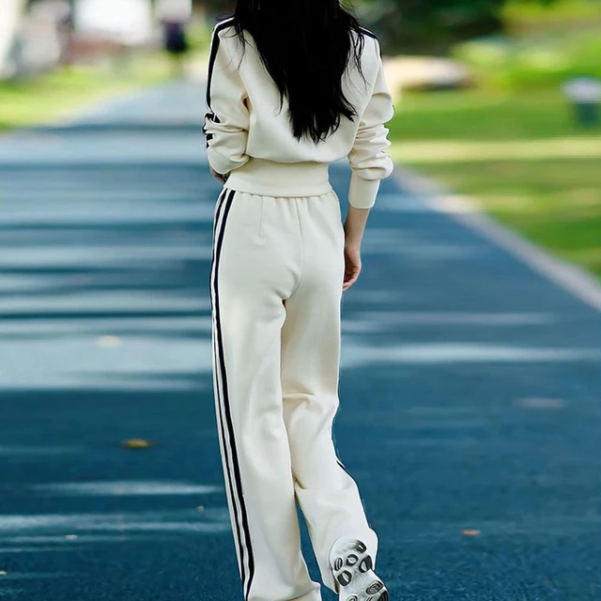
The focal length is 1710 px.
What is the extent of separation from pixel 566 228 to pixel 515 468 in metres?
8.98

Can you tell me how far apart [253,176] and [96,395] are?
3764mm

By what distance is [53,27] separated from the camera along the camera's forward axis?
2908 inches

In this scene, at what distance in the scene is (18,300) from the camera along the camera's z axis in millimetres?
10750

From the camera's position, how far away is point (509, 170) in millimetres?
21531

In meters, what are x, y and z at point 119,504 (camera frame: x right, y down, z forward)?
(-0.62, 0.70, 5.82)

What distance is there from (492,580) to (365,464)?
153cm

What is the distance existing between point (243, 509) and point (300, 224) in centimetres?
72

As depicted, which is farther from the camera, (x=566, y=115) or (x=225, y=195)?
(x=566, y=115)

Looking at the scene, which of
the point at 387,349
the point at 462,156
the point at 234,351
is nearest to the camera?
the point at 234,351

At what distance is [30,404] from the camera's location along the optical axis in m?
7.57

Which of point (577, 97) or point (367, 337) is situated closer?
point (367, 337)

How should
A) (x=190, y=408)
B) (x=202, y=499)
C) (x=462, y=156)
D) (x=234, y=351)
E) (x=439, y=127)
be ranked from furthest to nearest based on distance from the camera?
(x=439, y=127) > (x=462, y=156) > (x=190, y=408) > (x=202, y=499) > (x=234, y=351)

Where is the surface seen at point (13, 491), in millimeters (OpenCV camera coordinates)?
(-1006, 670, 5984)

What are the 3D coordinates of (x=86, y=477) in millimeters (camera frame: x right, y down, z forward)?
(-778, 645, 6211)

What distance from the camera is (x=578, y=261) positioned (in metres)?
12.8

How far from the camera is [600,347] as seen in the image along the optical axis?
900 cm

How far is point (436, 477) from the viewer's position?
20.5 ft

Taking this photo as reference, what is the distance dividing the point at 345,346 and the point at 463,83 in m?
40.0

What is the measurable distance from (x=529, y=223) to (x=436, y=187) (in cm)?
366

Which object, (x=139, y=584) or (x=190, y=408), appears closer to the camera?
(x=139, y=584)

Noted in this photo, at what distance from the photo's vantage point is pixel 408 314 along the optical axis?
10203mm

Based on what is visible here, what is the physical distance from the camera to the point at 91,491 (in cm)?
599
